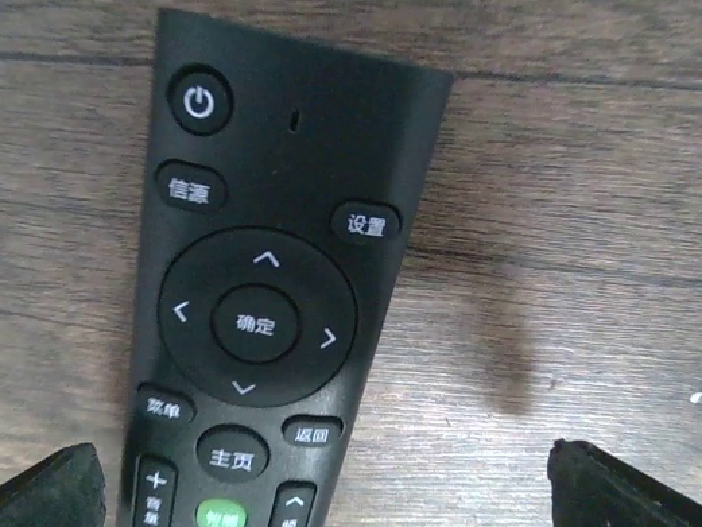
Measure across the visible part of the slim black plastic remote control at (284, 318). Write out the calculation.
Real span ≈ 3.8 cm
Edge pixels: (135, 304), (380, 328)
Span in the image = √((380 − 135)² + (328 − 304)²) = 246 px
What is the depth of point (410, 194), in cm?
7.4
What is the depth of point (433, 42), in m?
0.078
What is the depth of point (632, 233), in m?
0.090
